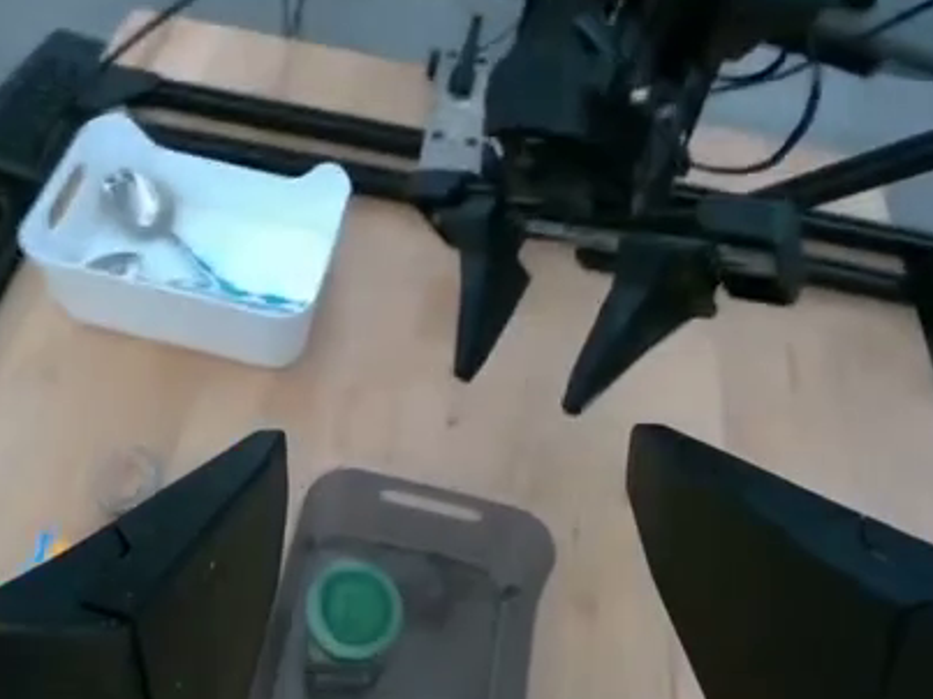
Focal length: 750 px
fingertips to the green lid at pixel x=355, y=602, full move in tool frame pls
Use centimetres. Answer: Left: 2.4 cm / down: 18.5 cm / forward: 18.3 cm
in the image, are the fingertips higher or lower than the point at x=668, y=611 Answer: Higher
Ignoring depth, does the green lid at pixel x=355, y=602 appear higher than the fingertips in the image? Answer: No
